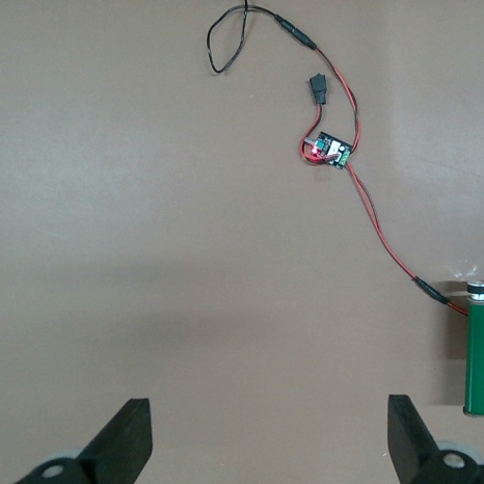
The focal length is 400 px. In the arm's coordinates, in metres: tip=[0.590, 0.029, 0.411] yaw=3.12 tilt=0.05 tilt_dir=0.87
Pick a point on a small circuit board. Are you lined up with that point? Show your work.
Small circuit board: pixel (331, 150)
Going straight down, the gripper lands at: (300, 259)
Error right in the image ≈ 0.046 m
Error up in the image ≈ 0.152 m
Image right, in the arm's axes = (cos(yaw), sin(yaw)) = (cos(3.12), sin(3.12)) = (-1.000, 0.022)
Image up, in the arm's axes = (-sin(yaw), cos(yaw)) = (-0.022, -1.000)
Move = error right × image right + error up × image up = 0.046 × (-1.000, 0.022) + 0.152 × (-0.022, -1.000) = (-0.049, -0.151) m
Target = tip + move = (0.590, 0.029) + (-0.049, -0.151) = (0.541, -0.122) m
Length of the move = √((-0.049)² + (-0.151)²) = 0.159 m
Lined up (within 0.02 m)? 0.159 ≥ 0.02, so no
